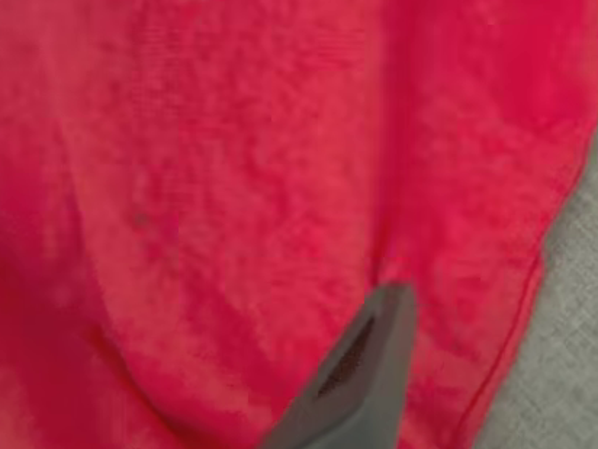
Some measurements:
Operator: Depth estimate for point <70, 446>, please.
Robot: 15.9 cm.
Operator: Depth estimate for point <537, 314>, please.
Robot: 14.2 cm.
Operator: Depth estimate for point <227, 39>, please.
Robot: 16.1 cm.
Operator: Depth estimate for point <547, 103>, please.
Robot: 14.2 cm.
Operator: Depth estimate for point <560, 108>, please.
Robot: 14.1 cm.
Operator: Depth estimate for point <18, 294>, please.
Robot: 17.3 cm.
